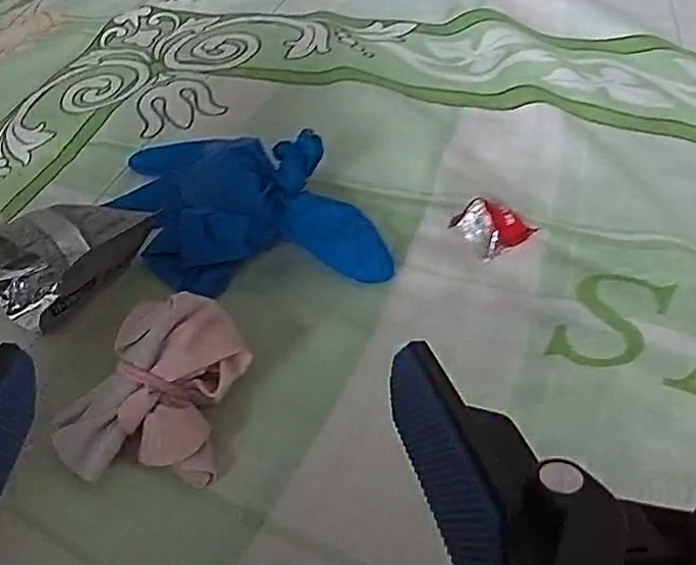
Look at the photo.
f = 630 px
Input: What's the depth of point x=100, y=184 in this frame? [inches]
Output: Roughly 13.5 inches from the viewpoint.
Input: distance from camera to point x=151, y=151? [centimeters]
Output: Roughly 34.3 centimeters from the viewpoint.
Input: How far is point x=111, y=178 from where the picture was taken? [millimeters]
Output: Looks like 346 millimeters.
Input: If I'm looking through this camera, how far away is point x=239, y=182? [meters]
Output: That's 0.278 meters.
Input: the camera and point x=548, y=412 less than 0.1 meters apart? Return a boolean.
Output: false
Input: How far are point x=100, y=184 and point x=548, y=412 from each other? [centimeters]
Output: 27.3 centimeters
